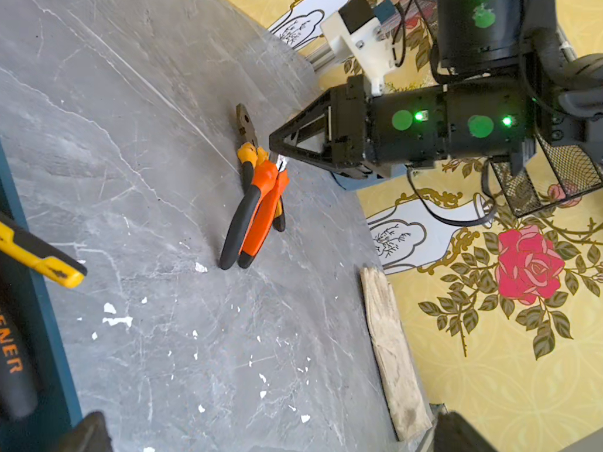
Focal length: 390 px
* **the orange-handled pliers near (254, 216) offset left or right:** 13mm to the left
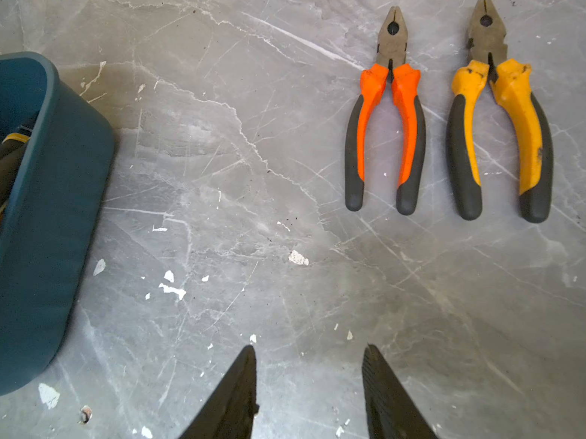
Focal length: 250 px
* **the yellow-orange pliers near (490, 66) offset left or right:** 135mm to the right
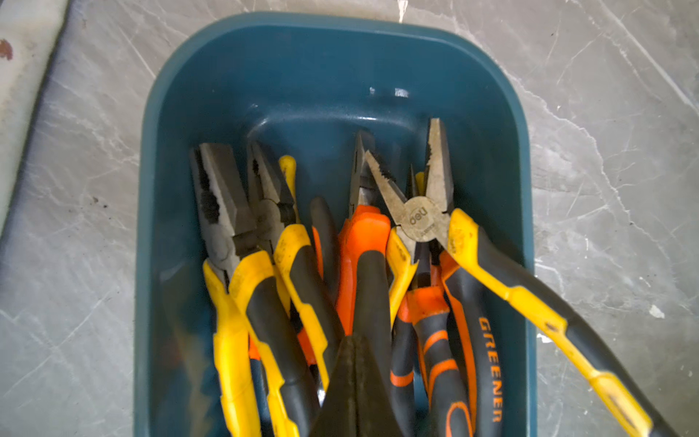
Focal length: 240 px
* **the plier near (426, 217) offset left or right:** 34mm to the right
